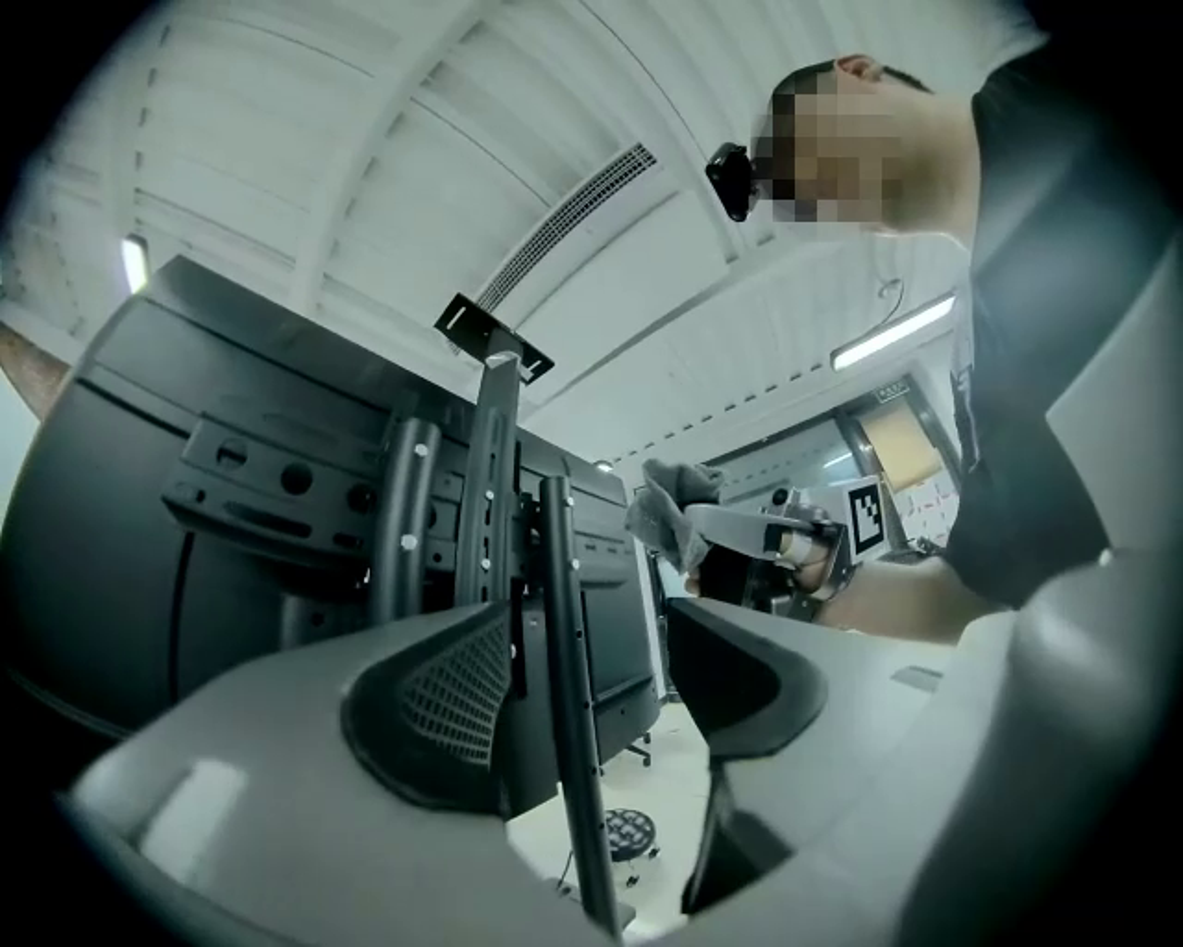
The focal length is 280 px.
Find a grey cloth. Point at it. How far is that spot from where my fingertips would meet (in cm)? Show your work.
Where the fingertips would meet: pixel (608, 597), depth ≈ 11.0 cm
Grey cloth: pixel (655, 518), depth ≈ 18.3 cm
Forward = object depth − fingertip depth = 18.3 − 11.0 = 7.3 cm
Right of the fingertips ≈ 3.7 cm
Down from the fingertips ≈ -2.0 cm
Total distance = √(forward² + right² + down²) = √(7.3² + 3.7² + (-2.0)²) = 8.4 cm
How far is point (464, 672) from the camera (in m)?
0.060
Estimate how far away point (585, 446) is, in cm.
324.5
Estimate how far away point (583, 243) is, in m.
1.015
